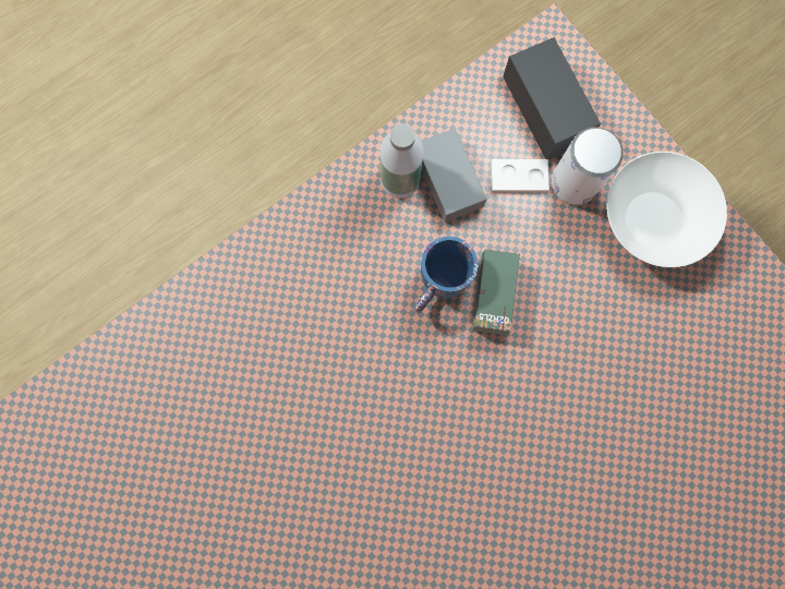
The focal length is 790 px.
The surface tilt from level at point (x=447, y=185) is 0 degrees.
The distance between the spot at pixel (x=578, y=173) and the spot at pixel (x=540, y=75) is 16.5 cm.
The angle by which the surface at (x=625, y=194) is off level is 47 degrees.
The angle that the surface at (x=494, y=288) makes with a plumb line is 90 degrees.
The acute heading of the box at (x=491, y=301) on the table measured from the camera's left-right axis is 82 degrees.
